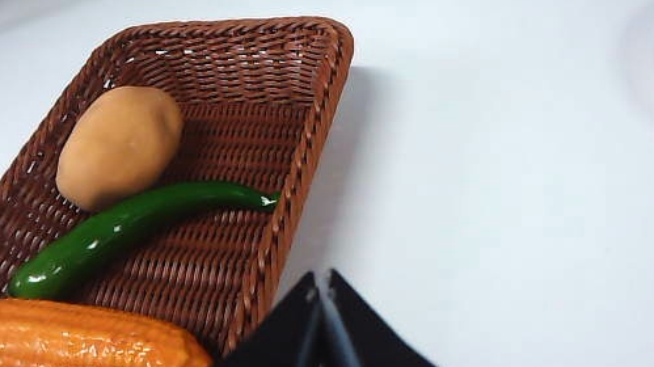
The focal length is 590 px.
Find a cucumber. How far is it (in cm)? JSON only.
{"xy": [122, 233], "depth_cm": 34.2}
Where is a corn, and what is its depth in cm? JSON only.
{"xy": [70, 349], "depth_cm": 27.6}
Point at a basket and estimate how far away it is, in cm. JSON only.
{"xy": [309, 129], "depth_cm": 33.0}
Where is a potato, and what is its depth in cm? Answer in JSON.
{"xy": [118, 143], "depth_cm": 34.4}
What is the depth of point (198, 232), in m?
0.36
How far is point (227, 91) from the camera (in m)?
0.44
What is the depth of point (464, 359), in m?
0.29
